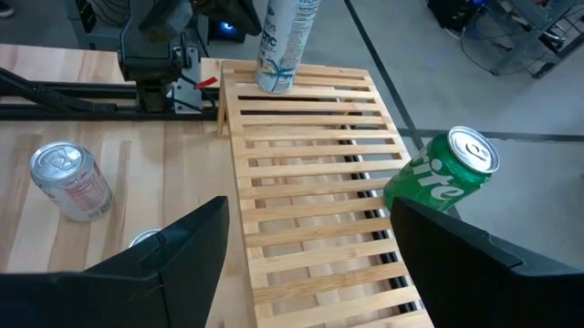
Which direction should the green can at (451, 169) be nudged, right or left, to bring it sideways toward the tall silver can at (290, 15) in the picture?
left

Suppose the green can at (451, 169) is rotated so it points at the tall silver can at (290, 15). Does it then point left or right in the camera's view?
left

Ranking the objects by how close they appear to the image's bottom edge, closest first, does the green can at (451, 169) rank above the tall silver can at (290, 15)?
yes

